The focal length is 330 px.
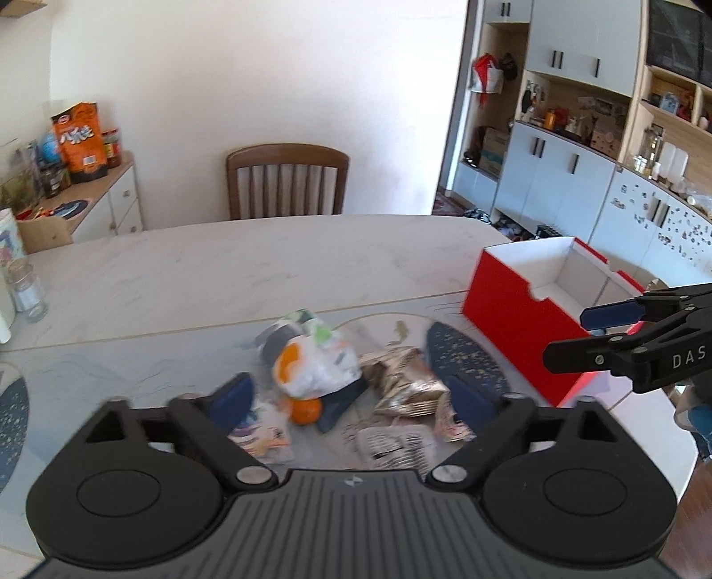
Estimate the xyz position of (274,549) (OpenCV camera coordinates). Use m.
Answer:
(-0.012, 0.041, 0.040)

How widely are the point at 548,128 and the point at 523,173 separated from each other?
1.454ft

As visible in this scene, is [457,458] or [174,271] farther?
[174,271]

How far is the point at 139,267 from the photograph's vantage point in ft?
1.580

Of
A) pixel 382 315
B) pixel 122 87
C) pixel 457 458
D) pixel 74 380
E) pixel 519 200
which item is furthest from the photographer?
pixel 519 200

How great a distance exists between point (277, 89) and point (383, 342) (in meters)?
1.020

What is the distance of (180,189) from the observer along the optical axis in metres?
1.082

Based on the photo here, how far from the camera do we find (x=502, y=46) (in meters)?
2.305

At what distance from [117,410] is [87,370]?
0.350m

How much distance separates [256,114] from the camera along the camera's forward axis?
1.026 metres

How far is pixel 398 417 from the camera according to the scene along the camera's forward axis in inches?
12.33

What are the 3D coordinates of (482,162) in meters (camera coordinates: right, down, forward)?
(1.180, -1.187, 2.689)

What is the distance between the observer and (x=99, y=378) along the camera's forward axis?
30.0cm

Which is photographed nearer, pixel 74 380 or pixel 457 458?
pixel 457 458

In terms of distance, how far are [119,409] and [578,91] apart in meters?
2.996

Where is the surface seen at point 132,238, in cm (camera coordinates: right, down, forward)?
(-43.9, -10.9, 55.4)

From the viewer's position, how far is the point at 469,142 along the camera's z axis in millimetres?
2836

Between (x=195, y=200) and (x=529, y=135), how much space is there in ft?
7.737

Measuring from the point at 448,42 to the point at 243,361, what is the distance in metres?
1.397

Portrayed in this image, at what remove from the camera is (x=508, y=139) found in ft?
7.664

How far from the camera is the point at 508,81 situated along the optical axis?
234.2cm

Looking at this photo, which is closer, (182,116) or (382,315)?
(382,315)

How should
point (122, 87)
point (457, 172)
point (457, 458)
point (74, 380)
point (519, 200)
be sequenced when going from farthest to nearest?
point (457, 172) > point (519, 200) > point (122, 87) > point (74, 380) > point (457, 458)
